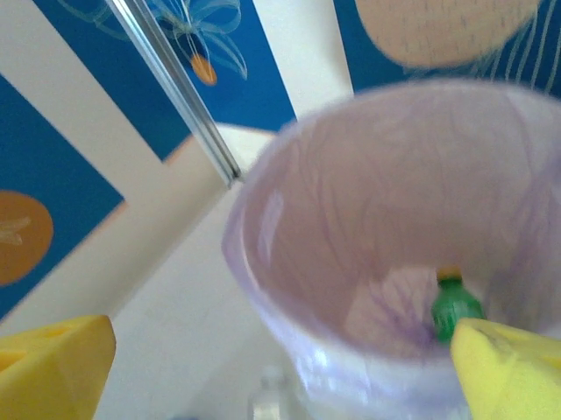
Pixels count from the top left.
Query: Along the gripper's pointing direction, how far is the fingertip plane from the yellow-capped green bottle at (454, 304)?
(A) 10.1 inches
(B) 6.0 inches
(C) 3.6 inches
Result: (A)
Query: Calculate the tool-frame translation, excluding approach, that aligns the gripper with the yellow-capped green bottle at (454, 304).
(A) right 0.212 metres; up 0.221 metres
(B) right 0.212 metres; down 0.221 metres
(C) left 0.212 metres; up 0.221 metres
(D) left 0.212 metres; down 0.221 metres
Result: (B)
